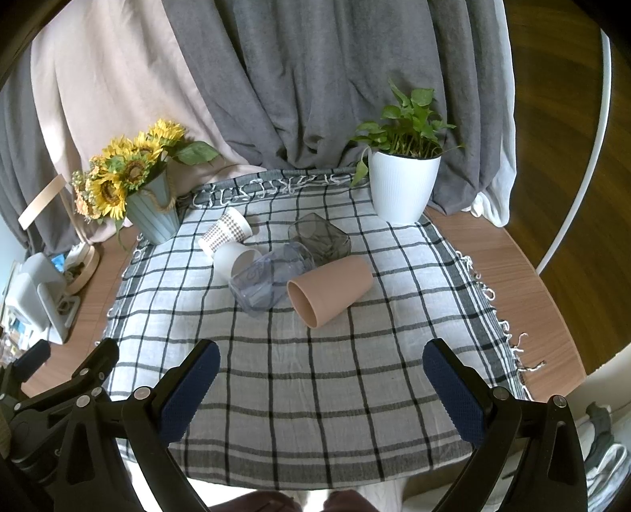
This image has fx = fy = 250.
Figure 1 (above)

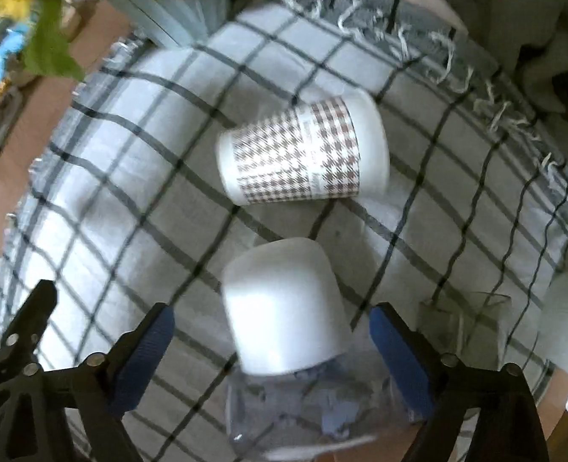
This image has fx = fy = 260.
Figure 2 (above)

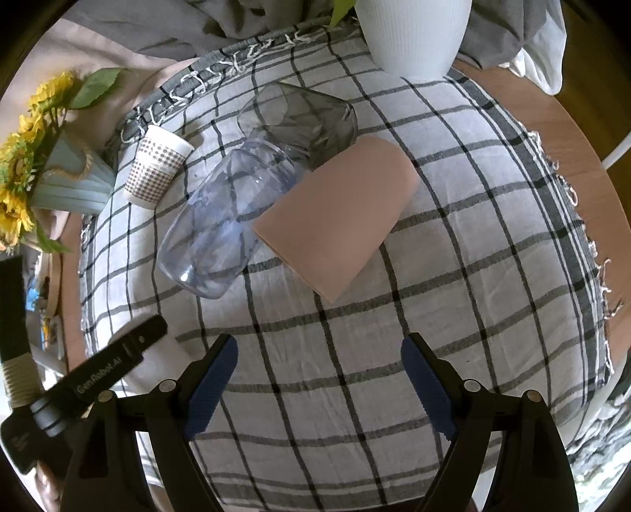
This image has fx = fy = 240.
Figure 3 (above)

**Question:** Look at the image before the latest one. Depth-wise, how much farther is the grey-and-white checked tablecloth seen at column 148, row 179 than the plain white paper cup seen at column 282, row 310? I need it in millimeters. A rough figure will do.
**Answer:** Depth difference is 74 mm.

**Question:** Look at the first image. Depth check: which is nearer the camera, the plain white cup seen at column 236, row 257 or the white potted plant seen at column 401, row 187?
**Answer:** Looks like the plain white cup.

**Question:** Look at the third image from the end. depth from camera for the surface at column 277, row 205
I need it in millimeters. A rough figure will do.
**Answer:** 571 mm or so.

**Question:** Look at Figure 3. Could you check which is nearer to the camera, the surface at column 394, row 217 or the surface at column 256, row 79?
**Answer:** That's the surface at column 394, row 217.

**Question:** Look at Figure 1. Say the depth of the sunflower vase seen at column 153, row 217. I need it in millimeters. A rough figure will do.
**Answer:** It's 467 mm away.

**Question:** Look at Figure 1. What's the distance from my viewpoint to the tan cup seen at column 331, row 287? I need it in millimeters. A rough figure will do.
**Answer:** Maybe 316 mm.

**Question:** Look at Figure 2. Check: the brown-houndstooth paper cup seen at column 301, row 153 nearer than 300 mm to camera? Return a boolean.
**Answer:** true

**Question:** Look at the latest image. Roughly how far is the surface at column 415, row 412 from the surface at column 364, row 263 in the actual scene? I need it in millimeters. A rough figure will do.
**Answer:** Roughly 125 mm in a straight line.

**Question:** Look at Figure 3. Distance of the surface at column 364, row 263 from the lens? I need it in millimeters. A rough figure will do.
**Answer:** Approximately 153 mm.

